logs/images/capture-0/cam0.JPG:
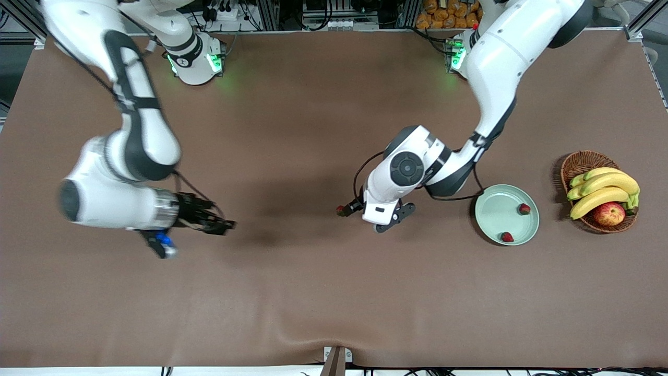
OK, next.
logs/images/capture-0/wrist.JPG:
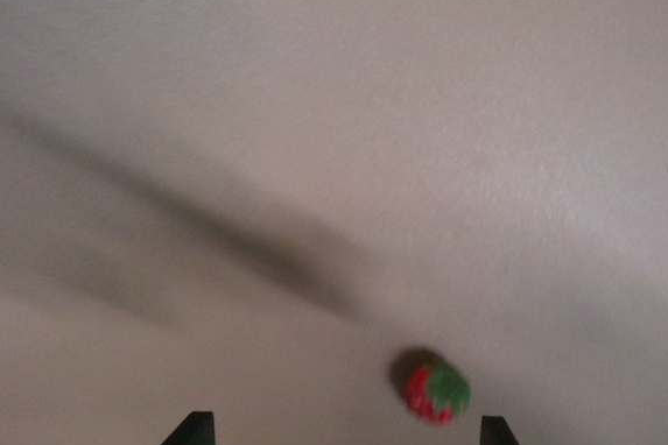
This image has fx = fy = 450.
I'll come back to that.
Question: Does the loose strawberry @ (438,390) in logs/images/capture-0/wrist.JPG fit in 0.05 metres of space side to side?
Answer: yep

